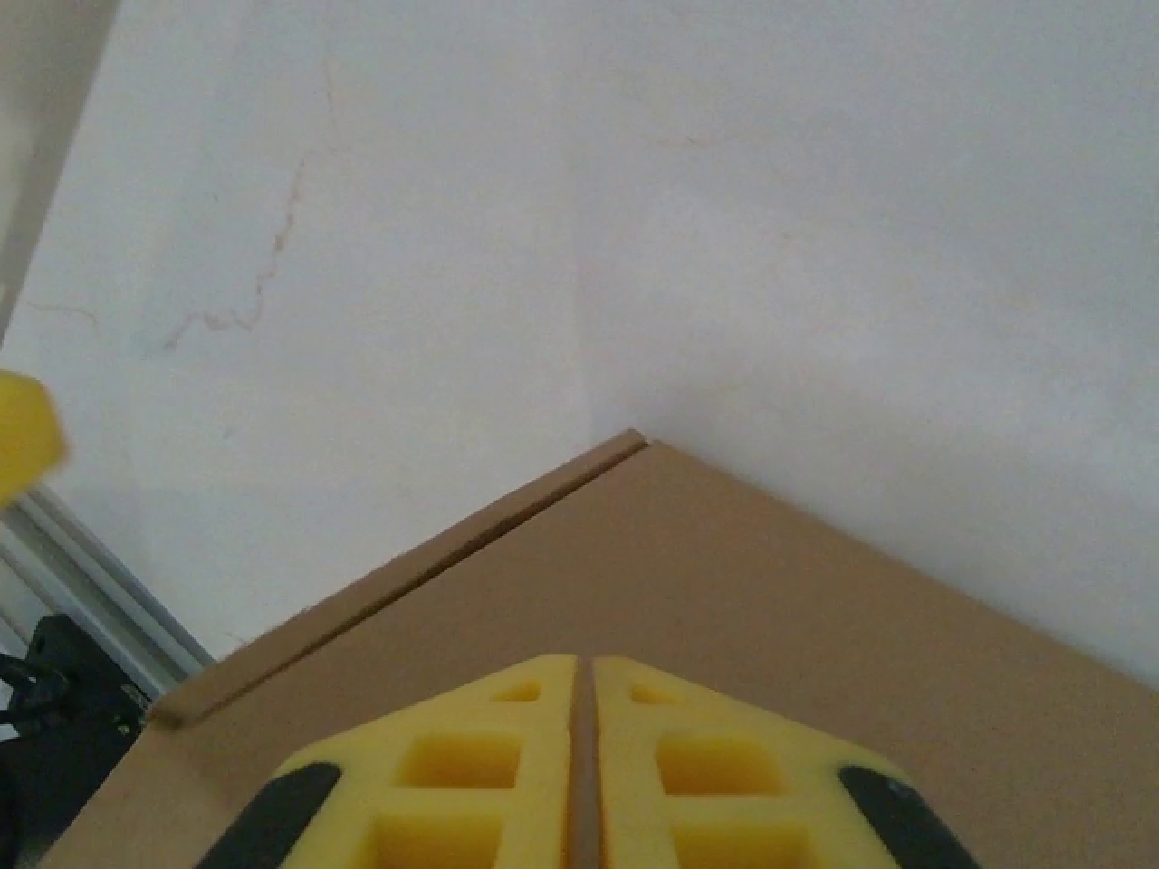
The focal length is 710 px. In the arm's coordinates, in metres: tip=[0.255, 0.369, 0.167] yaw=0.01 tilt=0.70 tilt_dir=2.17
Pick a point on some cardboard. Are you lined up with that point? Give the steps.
Cardboard: pixel (638, 553)
Where the gripper would land if lowered straight down: (715, 617)
Error right in the picture ≈ -0.023 m
Error up in the picture ≈ 0.013 m
Picture right, in the arm's axes = (cos(yaw), sin(yaw)) = (cos(0.01), sin(0.01)) = (1.000, 0.010)
Picture up, in the arm's axes = (-sin(yaw), cos(yaw)) = (-0.010, 1.000)
Move = error right * picture right + error up * picture up = -0.023 * (1.000, 0.010) + 0.013 * (-0.010, 1.000) = (-0.023, 0.013) m
Target = tip + move = (0.255, 0.369) + (-0.023, 0.013) = (0.232, 0.382) m
Length of the move = sqrt((-0.023)^2 + 0.013^2) = 0.026 m
Lined up (within 0.02 m)? 0.026 >= 0.02, so no
